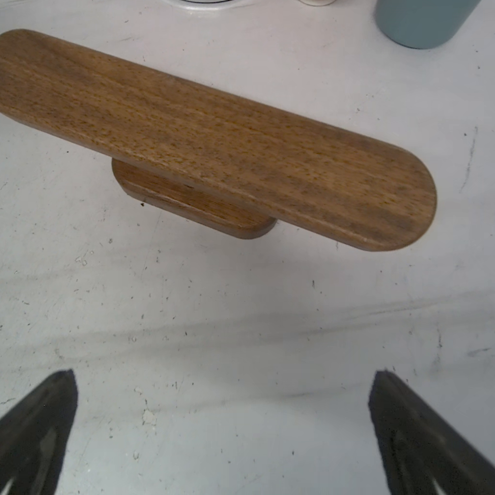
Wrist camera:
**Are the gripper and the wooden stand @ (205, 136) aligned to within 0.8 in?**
Nope

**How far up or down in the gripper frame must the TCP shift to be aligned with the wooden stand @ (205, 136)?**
1.6 in up

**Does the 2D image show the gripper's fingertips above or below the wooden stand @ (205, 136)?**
Below

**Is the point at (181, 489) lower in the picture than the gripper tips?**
Yep

